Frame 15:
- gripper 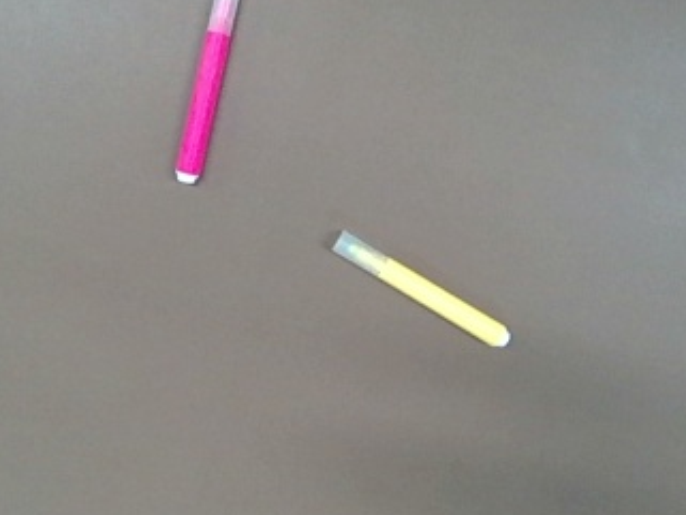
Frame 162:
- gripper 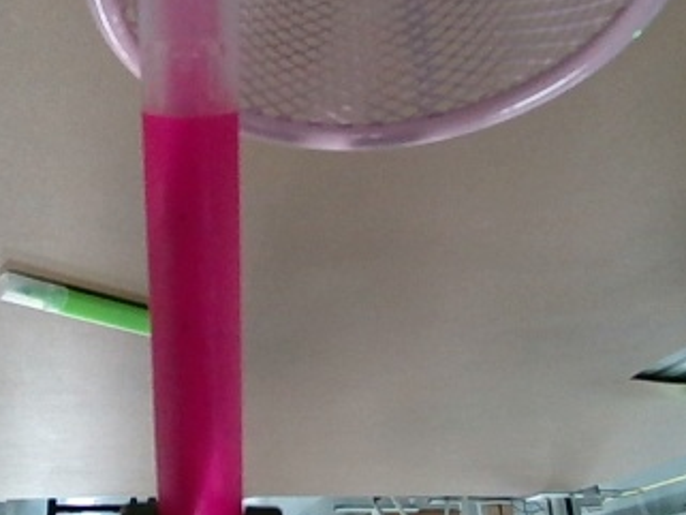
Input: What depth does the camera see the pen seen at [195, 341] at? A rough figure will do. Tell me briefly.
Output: 127 mm.
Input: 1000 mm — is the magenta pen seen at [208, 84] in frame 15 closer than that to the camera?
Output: yes
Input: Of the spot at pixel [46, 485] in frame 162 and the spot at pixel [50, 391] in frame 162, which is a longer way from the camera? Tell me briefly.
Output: The spot at pixel [46, 485] in frame 162.
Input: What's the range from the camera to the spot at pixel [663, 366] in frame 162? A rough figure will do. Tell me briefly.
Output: About 628 mm.
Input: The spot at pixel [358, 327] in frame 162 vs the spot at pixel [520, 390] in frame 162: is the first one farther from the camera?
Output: no
